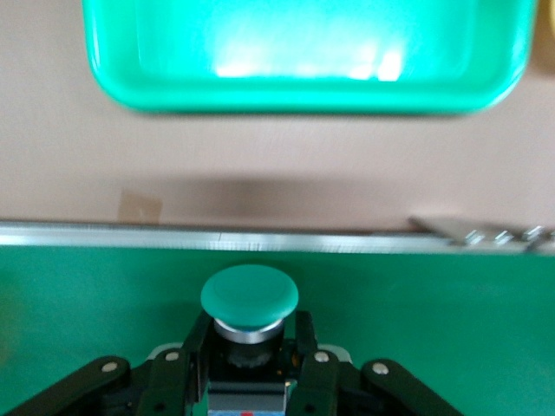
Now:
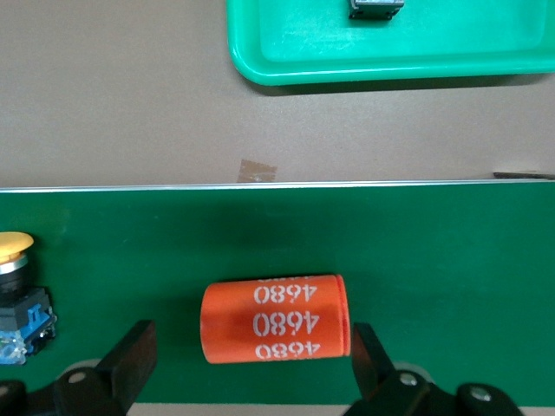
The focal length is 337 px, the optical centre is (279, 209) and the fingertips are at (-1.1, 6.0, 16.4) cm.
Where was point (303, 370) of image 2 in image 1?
out of view
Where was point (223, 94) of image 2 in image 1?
[95, 113]
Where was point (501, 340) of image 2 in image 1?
out of view
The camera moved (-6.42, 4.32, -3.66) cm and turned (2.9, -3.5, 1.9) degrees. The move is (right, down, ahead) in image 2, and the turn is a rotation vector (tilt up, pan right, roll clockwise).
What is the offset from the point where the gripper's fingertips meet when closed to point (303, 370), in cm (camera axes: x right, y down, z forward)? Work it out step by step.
Same point in image 1: out of view, so can't triangulate
Depth ≈ 22.2 cm
Right of the camera = (x - centre x) · depth / focal length = (303 - 279) · 22.2 / 337 = 1.6 cm
Down from the camera = (y - centre y) · depth / focal length = (370 - 209) · 22.2 / 337 = 10.6 cm
From the fingertips = (right, down, depth) - fingertips = (1.6, 10.6, 22.2) - (-1.1, 6.0, 16.4) = (2.7, 4.6, 5.8) cm
Is that point where the fingertips would close? no
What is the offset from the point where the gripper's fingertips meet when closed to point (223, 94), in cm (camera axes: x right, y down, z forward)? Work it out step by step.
Same point in image 1: (95, 113)
Lens distortion: small
With the camera's turn undone = (95, 113) rotated by (-2.9, 3.5, -1.9) degrees = (120, 139)
Disparity in x = 120 - 223 = -103 px
Pixels from centre = 120 - 279 = -159 px
Depth = (focal length · move right - pixels from centre · move ahead) / disparity = (337 · (-6.42) - (-159) · (-3.66)) / (-103) = (-2163.54 - 581.94) / (-103) = -2745.48 / (-103) = 26.7 cm
Right of the camera = (x - centre x) · depth / focal length = (223 - 279) · 26.7 / 337 = -4.4 cm
Down from the camera = (y - centre y) · depth / focal length = (94 - 209) · 26.7 / 337 = -9.1 cm
From the fingertips = (right, down, depth) - fingertips = (-4.4, -9.1, 26.7) - (-1.1, 6.0, 16.4) = (-3.3, -15.1, 10.3) cm
Is that point where the fingertips would close? no
